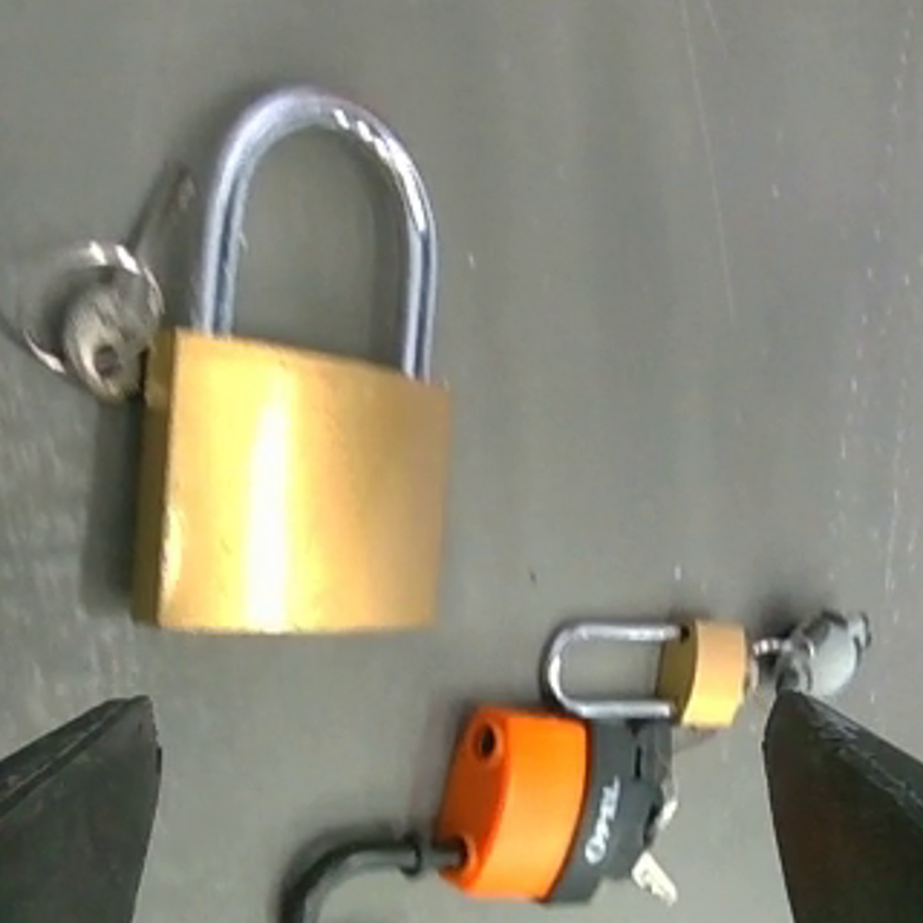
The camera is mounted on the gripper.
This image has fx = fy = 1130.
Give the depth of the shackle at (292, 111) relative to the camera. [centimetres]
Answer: 20.2 cm
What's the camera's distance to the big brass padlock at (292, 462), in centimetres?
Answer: 20.1 cm
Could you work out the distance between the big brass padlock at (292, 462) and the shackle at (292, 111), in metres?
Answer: 0.064 m
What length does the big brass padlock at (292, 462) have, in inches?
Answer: 3.9 in
